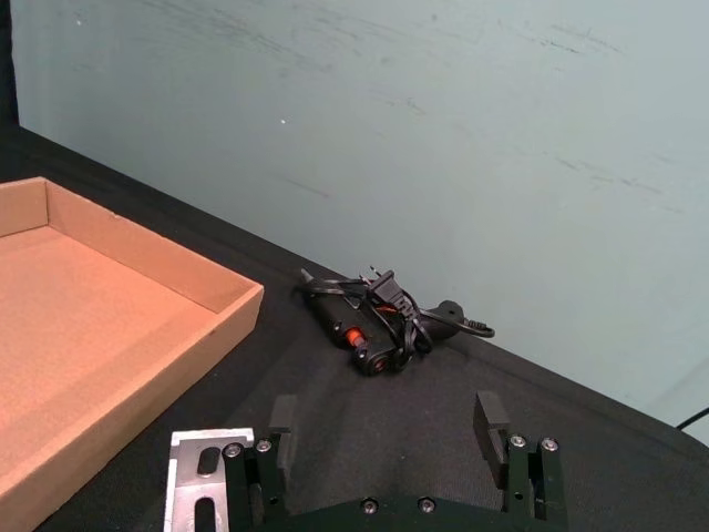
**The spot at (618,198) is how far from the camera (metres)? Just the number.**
0.599

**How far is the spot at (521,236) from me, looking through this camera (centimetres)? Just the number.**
66.0

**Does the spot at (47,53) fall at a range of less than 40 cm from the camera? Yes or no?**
No.

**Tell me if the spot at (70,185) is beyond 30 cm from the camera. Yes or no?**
Yes.

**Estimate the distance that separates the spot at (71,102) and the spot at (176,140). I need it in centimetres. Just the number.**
23.4

